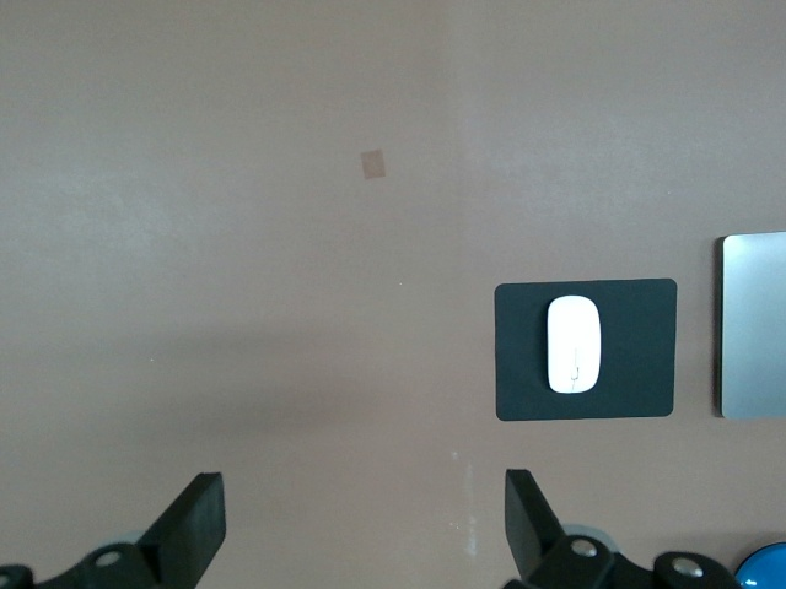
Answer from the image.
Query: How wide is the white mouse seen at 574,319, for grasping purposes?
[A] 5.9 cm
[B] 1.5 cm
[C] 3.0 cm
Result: A
